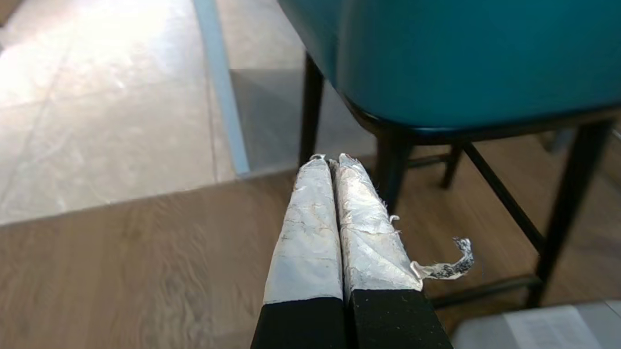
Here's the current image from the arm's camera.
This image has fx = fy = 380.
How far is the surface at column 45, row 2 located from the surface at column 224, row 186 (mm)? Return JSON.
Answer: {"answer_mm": 1901}
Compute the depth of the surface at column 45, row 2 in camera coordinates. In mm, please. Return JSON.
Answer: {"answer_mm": 2086}
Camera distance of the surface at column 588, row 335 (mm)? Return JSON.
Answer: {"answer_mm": 511}
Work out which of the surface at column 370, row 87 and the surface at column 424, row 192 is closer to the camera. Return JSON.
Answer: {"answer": "surface at column 370, row 87"}
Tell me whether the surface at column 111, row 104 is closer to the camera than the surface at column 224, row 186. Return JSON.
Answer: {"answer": false}
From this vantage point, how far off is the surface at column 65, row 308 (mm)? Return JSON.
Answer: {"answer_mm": 816}
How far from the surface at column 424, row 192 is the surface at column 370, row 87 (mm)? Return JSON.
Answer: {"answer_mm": 766}
